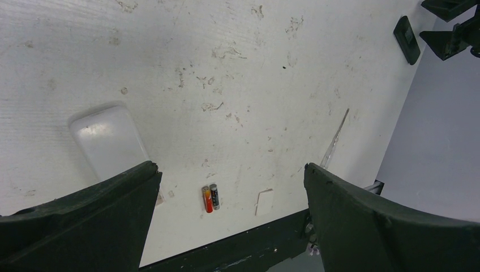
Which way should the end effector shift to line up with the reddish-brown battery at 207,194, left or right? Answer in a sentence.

Relative to my fingers, the reddish-brown battery at 207,194 is on my left.

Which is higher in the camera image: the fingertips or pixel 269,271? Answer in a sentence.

The fingertips are higher in the camera image.

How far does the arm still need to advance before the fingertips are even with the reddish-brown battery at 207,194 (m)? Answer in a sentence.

Along the tool axis, the reddish-brown battery at 207,194 sits beyond the tool tip by 0.079m.

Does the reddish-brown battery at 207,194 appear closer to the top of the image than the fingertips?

No.

